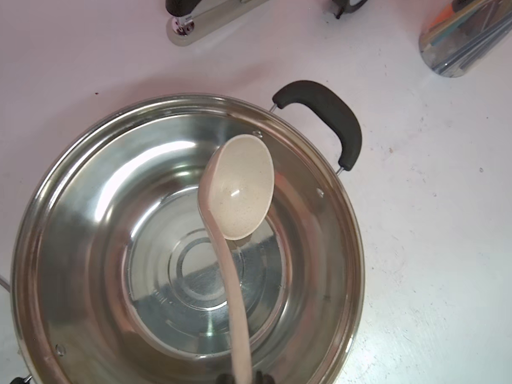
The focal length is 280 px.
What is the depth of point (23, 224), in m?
0.213
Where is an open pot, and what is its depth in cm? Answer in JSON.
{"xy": [51, 228], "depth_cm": 22.3}
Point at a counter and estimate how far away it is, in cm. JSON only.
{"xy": [456, 245], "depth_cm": 35.9}
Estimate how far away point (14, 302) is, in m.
0.202
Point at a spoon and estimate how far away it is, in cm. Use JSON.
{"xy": [238, 189], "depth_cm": 26.0}
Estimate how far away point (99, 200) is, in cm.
25.4
